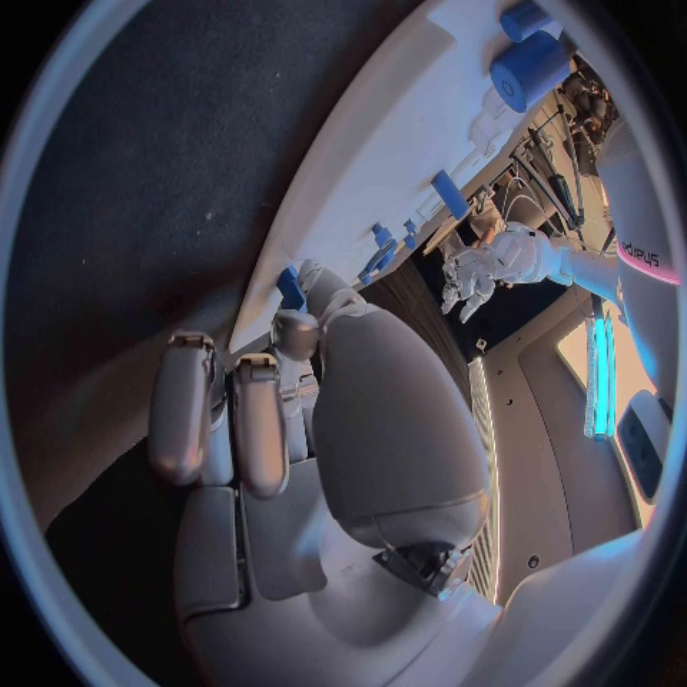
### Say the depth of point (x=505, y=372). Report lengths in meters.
about 1.937 meters

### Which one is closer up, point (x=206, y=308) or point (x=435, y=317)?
point (x=206, y=308)

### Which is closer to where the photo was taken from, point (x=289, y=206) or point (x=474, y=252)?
point (x=289, y=206)

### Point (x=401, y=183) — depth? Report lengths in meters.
about 0.103 meters

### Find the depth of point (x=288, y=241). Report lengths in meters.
about 0.091 meters

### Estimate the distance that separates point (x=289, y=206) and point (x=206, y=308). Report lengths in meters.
about 0.067 meters

